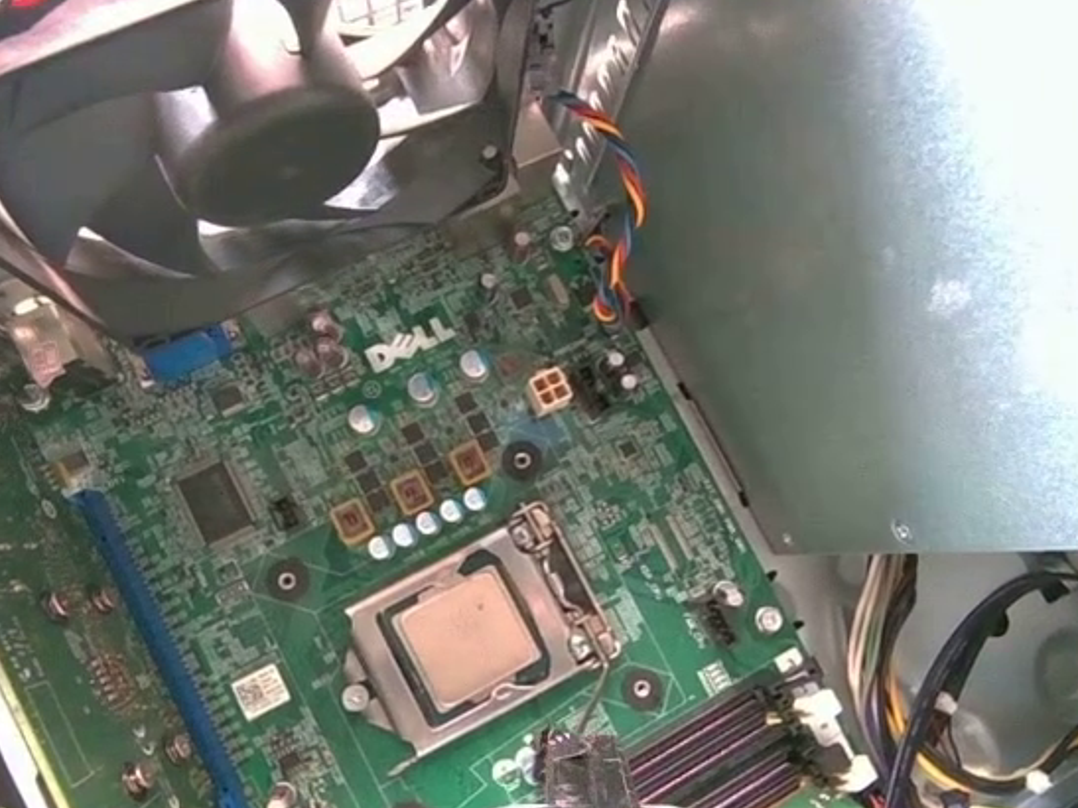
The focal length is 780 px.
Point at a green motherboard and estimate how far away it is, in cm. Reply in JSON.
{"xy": [375, 428], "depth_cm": 22.5}
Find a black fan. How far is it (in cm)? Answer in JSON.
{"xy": [209, 156], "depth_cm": 12.1}
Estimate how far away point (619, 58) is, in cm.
18.5
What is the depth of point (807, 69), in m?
0.131
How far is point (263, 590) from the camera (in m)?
0.218
